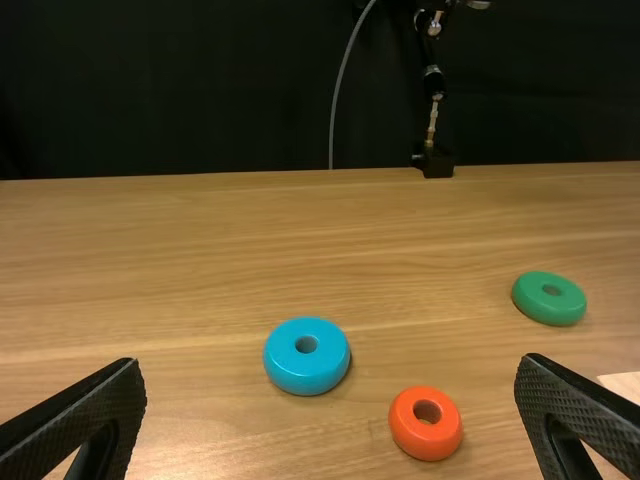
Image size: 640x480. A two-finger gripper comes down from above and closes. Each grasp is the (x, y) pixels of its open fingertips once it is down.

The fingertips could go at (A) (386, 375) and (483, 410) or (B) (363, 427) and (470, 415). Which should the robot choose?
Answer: B

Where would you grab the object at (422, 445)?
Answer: [[372, 410], [478, 453]]

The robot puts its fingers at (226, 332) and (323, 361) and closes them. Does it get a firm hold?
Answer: No

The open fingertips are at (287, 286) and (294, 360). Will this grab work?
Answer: No

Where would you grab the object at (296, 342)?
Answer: [[250, 361], [363, 361]]

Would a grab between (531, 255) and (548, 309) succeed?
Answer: No

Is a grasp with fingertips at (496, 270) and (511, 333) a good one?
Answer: No

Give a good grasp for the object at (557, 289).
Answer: [[500, 286], [596, 323]]

